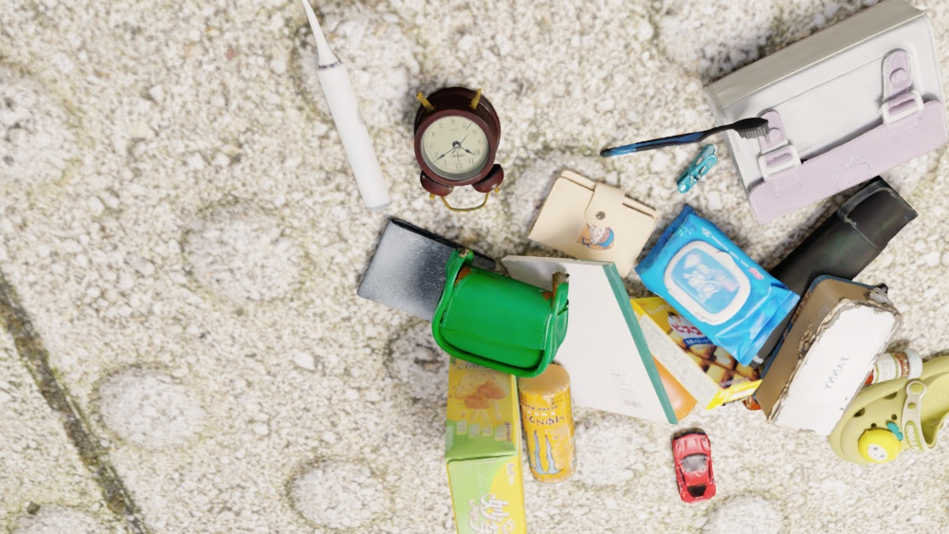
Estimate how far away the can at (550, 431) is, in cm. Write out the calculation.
Edge pixels: (550, 363), (561, 482)
True size across the line of sight ≈ 13.6 cm
Size in the image = √((561 − 550)² + (482 − 363)²) = 120 px
Focal length ≈ 870 px
Depth = focal length × true size / size in the image = 870 × 13.6 / 120 = 98.6 cm
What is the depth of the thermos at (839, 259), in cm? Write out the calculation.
Edge pixels: (750, 364), (913, 208)
True size across the line of sight ≈ 23.6 cm
Size in the image = √((913 − 750)² + (364 − 208)²) = 226 px
Depth = focal length × true size / size in the image = 870 × 23.6 / 226 = 90.8 cm
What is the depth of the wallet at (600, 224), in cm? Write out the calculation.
Edge pixels: (544, 201), (646, 243)
True size across the line of sight ≈ 11.3 cm
Size in the image = √((646 − 544)² + (243 − 201)²) = 110 px
Depth = focal length × true size / size in the image = 870 × 11.3 / 110 = 89.4 cm
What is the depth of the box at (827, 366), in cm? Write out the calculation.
Edge pixels: (866, 285), (780, 427)
True size across the line of sight ≈ 17.4 cm
Size in the image = √((866 − 780)² + (427 − 285)²) = 166 px
Depth = focal length × true size / size in the image = 870 × 17.4 / 166 = 91.2 cm
